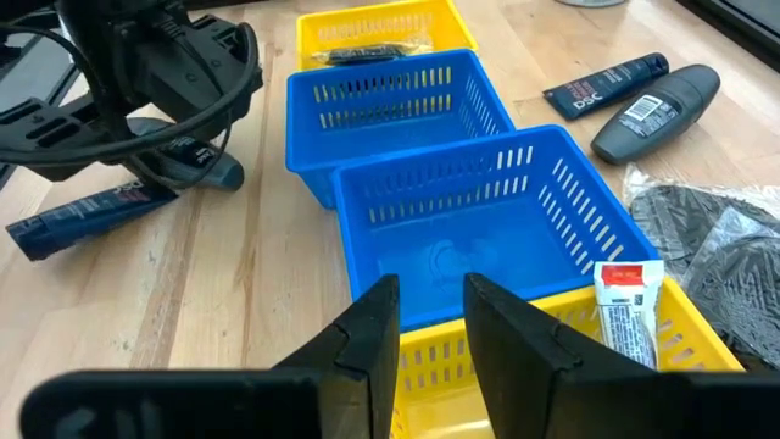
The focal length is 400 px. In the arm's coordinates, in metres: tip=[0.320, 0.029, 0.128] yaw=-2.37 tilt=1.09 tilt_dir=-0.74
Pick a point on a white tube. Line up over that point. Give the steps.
White tube: at (628, 310)
Spot straight below the gripper: (435, 417)
Gap right in the picture ≈ 0.087 m
Gap up in the picture ≈ 0.028 m
Picture right, in the arm's axes = (cos(yaw), sin(yaw)) = (cos(-2.37), sin(-2.37)) = (-0.717, -0.697)
Picture up, in the arm's axes = (-sin(yaw), cos(yaw)) = (0.697, -0.717)
Move = gap right × picture right + gap up × picture up = 0.087 × (-0.717, -0.697) + 0.028 × (0.697, -0.717) = (-0.043, -0.081) m
Target = tip + move = (0.320, 0.029) + (-0.043, -0.081) = (0.277, -0.052) m
Length of the move = √((-0.043)² + (-0.081)²) = 0.092 m
Lined up before the move (within 0.02 m)? 0.092 ≥ 0.02, so no
